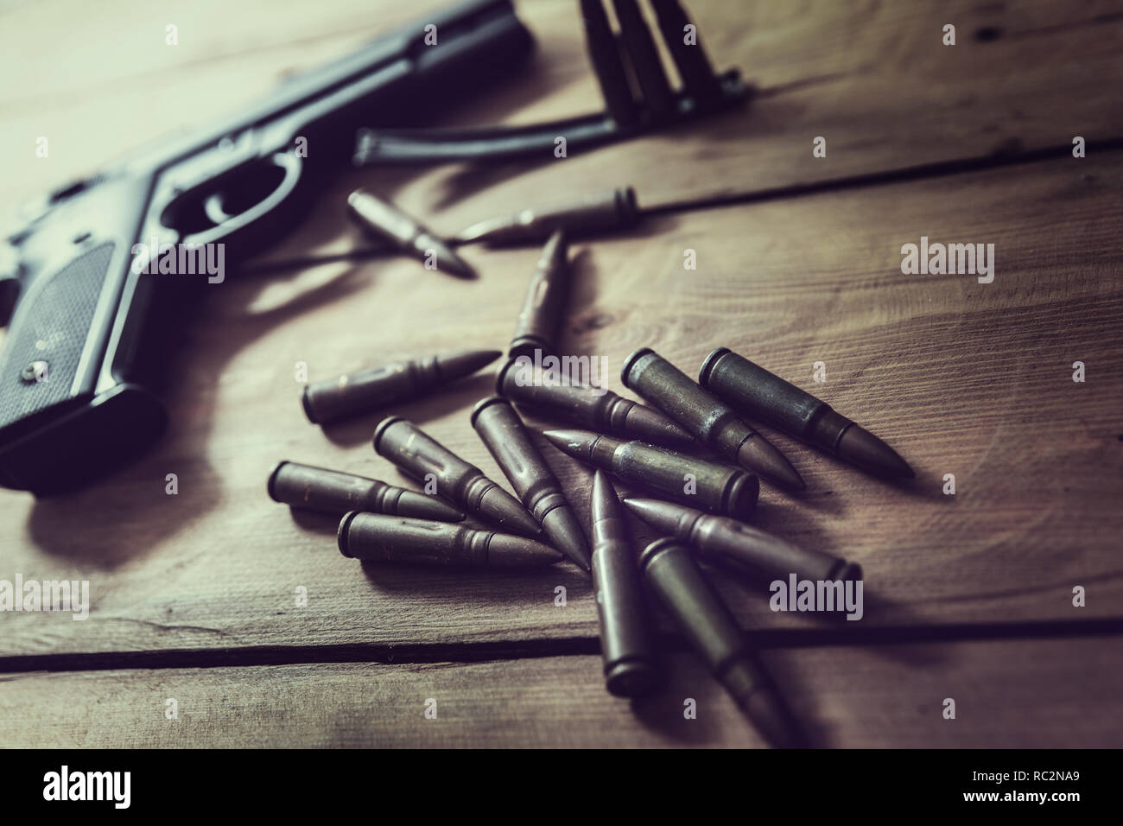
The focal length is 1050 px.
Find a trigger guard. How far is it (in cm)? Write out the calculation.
Pixel: (254, 210)
Endpoints: (183, 243), (302, 164)
Size in the image = √((302 − 183)² + (243 − 164)²) = 143 px
Real size ≈ 4.8 cm
Depth = focal length × real size ÷ size in the image = 1050 × 4.8 ÷ 143 = 35.2 cm
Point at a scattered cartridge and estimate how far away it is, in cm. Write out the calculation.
Pixel: (741, 544)
Endpoints: (624, 504), (860, 578)
Size in the image = √((860 − 624)² + (578 − 504)²) = 247 px
Real size ≈ 5.2 cm
Depth = focal length × real size ÷ size in the image = 1050 × 5.2 ÷ 247 = 22.1 cm
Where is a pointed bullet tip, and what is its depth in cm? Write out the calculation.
Pixel: (770, 464)
Endpoints: (742, 444), (805, 489)
Size in the image = √((805 − 742)² + (489 − 444)²) = 77 px
Real size ≈ 1.7 cm
Depth = focal length × real size ÷ size in the image = 1050 × 1.7 ÷ 77 = 23.2 cm
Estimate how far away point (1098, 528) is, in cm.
21.3
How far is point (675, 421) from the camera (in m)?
0.250
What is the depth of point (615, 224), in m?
0.313
